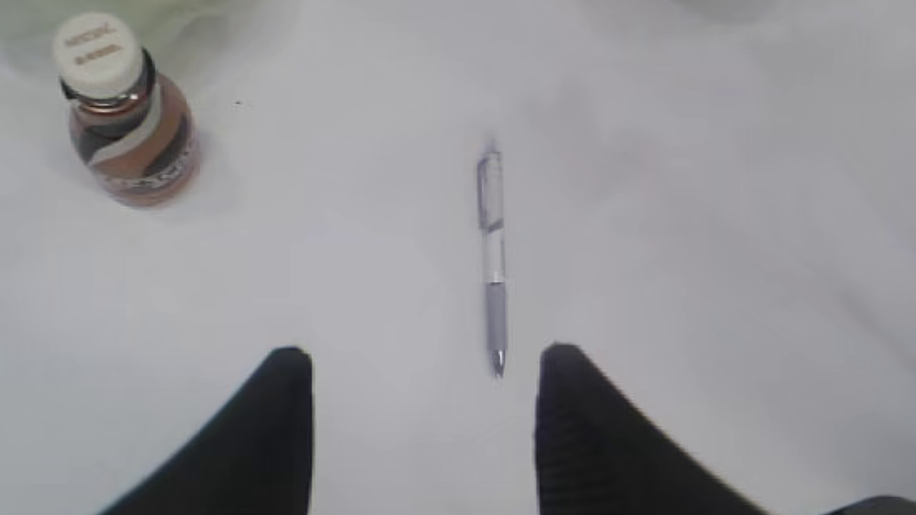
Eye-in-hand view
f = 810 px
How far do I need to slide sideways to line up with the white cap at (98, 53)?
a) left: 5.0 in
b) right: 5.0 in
a
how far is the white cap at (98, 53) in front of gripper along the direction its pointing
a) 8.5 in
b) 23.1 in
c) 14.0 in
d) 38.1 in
a
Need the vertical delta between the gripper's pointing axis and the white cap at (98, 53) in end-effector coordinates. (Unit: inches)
up: 0.3 in
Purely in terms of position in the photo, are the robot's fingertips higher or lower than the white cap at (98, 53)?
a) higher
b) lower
b
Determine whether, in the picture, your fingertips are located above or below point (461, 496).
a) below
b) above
b
